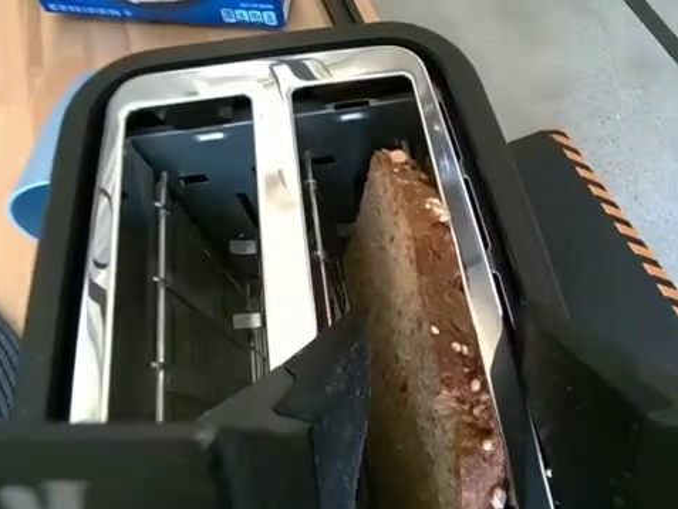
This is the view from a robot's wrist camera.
Suppose a caption reads 'the brown toast slice at (x=437, y=449) appears on the right side of the light-blue cup at (x=26, y=206)'. Is the caption in error?
Answer: no
Suppose the image is cut in two down the middle and only the right piece is saved. Is the light-blue cup at (x=26, y=206) in the saved piece?
Answer: no
Someone ordered these by distance from the lens, farthest first: the light-blue cup at (x=26, y=206), then the brown toast slice at (x=437, y=449). Is that correct or wrong?
Answer: correct
If the two were slid sideways, each keeping its distance from the camera, until they overlapped in the picture, which of the light-blue cup at (x=26, y=206) or the brown toast slice at (x=437, y=449) would be on top?
Answer: the brown toast slice
